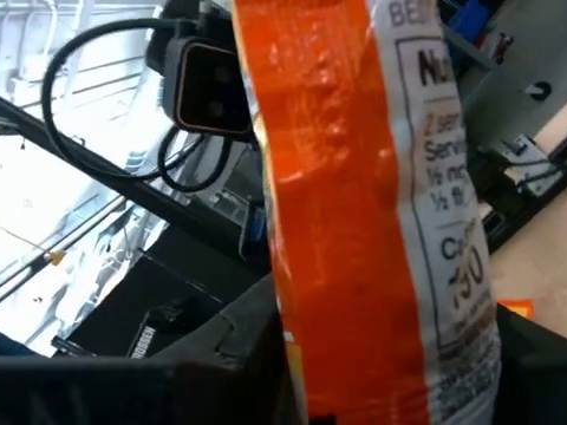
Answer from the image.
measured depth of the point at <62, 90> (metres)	3.222
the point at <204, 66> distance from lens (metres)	0.206
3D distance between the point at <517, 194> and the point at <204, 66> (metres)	0.572
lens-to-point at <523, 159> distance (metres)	0.631
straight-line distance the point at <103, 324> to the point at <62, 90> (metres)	1.993
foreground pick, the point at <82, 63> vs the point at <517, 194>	point at <517, 194>
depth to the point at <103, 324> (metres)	2.413
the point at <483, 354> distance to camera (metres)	0.060
